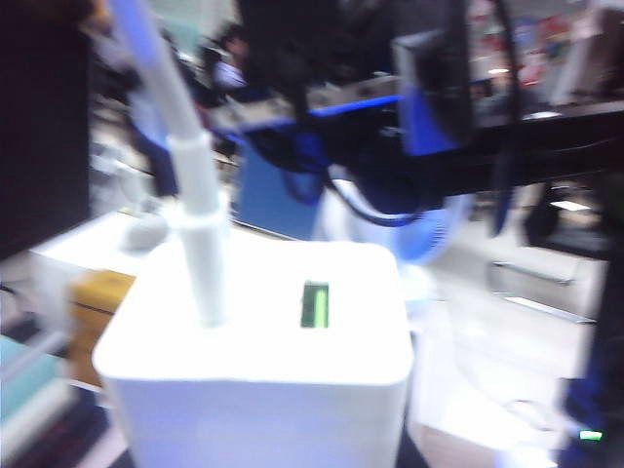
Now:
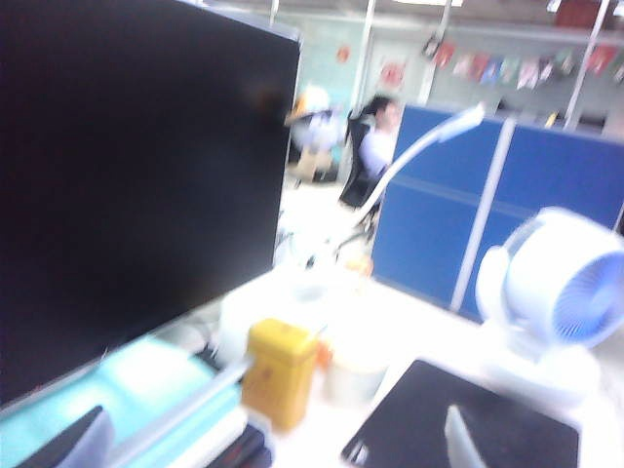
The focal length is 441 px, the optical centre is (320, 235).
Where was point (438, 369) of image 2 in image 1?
hidden
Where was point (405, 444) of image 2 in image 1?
hidden
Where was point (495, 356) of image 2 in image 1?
hidden
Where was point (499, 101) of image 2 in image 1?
hidden
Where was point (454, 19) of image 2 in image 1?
out of view
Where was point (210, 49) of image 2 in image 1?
out of view
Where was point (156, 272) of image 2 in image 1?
out of view
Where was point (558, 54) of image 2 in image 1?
out of view
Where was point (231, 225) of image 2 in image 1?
[23, 164]
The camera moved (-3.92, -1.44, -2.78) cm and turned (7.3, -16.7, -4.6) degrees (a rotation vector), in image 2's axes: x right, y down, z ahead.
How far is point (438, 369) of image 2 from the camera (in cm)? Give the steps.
In image 1: hidden, so can't triangulate
Estimated depth ~ 77.7 cm
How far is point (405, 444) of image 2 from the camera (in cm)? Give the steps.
In image 1: hidden, so can't triangulate
Estimated depth ~ 59.7 cm
